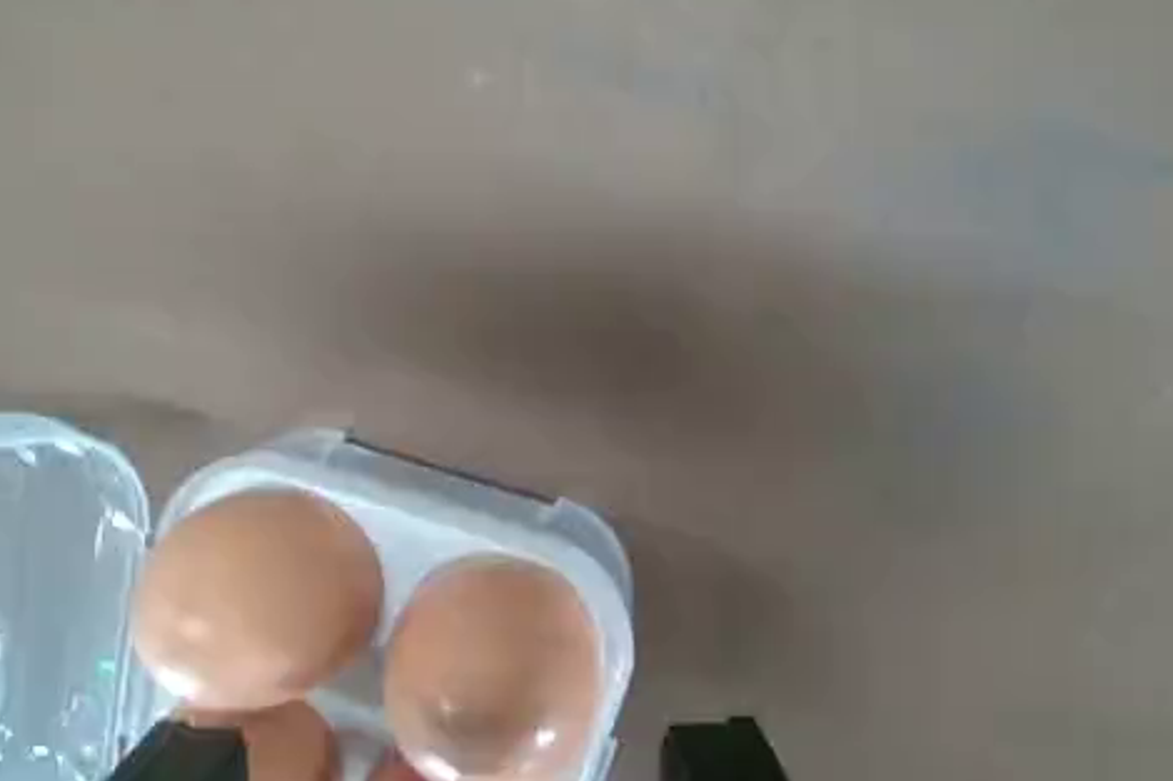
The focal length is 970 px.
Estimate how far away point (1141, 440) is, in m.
0.20
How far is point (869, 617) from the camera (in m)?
0.22
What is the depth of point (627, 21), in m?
0.20
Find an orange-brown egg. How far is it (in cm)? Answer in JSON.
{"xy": [495, 669], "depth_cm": 18.2}
